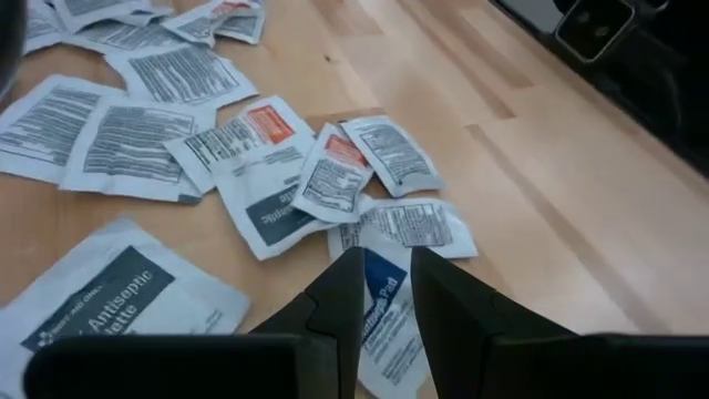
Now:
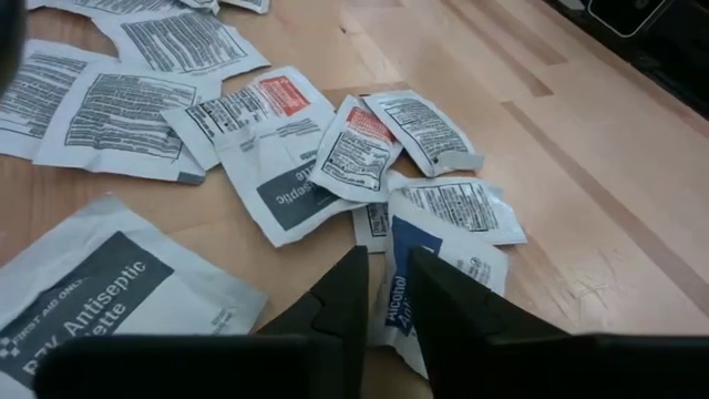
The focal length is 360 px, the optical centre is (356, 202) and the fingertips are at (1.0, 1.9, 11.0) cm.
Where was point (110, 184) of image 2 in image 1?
[121, 205]
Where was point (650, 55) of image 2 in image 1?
[612, 79]
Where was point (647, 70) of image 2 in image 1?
[608, 93]
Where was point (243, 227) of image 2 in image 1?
[233, 242]
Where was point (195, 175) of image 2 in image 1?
[193, 196]
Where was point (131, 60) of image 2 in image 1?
[137, 93]
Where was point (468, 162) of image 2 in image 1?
[430, 183]
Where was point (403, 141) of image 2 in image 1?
[374, 165]
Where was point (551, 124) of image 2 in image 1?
[510, 146]
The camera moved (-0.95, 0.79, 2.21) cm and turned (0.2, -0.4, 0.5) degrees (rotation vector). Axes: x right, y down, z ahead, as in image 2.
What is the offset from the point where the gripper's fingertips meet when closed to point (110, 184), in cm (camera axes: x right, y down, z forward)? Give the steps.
In image 1: (121, 205)
Lens distortion: small
Without the rotation = (121, 205) rotated by (-0.2, 0.4, -0.5) degrees = (125, 208)
Shift in y = 208 - 184 = 24 px
Pixels from centre = 208 - 202 = 6 px
Depth = (focal length * move down - pixels from centre * move ahead) / shift = (360 * 0.79 - 6 * 2.21) / 24 = (284.4 - 13.26) / 24 = 271.14 / 24 = 11.3 cm
Right of the camera = (x - centre x) * depth / focal length = (110 - 356) * 11.3 / 360 = -7.7 cm
Down from the camera = (y - centre y) * depth / focal length = (184 - 202) * 11.3 / 360 = -0.6 cm
Offset = (right, down, depth) - fingertips = (-7.7, -0.6, 11.3) - (1.0, 1.9, 11.0) = (-8.7, -2.5, 0.3) cm
Would closing now pinch that exact spot? no
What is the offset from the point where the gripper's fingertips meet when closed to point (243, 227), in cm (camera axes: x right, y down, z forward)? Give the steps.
In image 1: (233, 242)
Lens distortion: small
Without the rotation = (233, 242) rotated by (-0.2, 0.4, -0.5) degrees = (236, 244)
Shift in y = 244 - 227 = 17 px
Pixels from centre = 244 - 202 = 42 px
Depth = (focal length * move down - pixels from centre * move ahead) / shift = (360 * 0.79 - 42 * 2.21) / 17 = (284.4 - 92.82) / 17 = 191.58 / 17 = 11.3 cm
Right of the camera = (x - centre x) * depth / focal length = (243 - 356) * 11.3 / 360 = -3.5 cm
Down from the camera = (y - centre y) * depth / focal length = (227 - 202) * 11.3 / 360 = 0.8 cm
Offset = (right, down, depth) - fingertips = (-3.5, 0.8, 11.3) - (1.0, 1.9, 11.0) = (-4.5, -1.1, 0.3) cm
Would closing now pinch that exact spot? maybe
